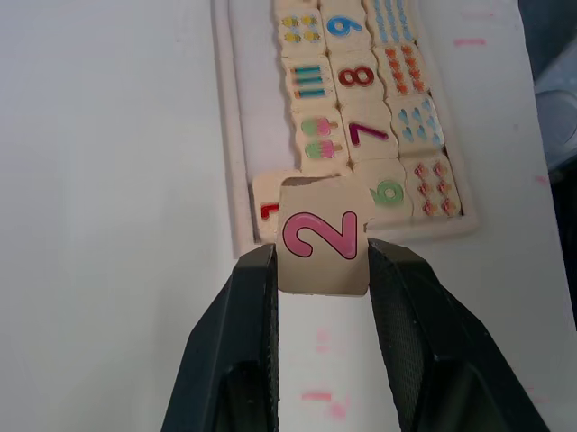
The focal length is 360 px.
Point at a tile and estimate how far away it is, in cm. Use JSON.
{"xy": [371, 139], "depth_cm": 20.1}
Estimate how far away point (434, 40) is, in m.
0.23
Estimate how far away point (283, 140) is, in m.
0.20
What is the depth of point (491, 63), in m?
0.22
